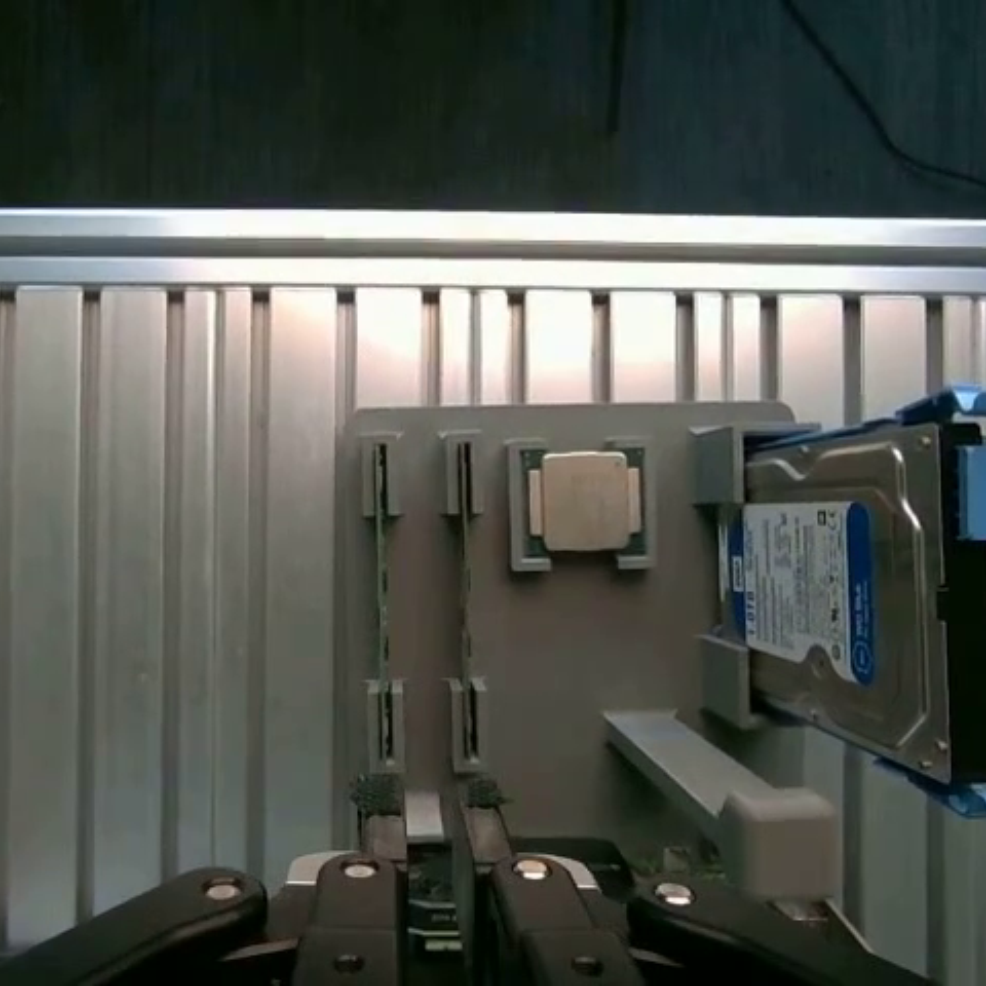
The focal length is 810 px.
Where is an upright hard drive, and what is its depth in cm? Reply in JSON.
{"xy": [832, 598], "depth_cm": 27.2}
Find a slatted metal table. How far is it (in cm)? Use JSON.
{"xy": [40, 615], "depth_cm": 37.3}
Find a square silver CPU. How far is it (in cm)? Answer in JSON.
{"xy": [586, 502], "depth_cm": 35.6}
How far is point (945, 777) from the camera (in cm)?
22.2
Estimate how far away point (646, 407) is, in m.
0.37
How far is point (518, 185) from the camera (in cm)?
123.8
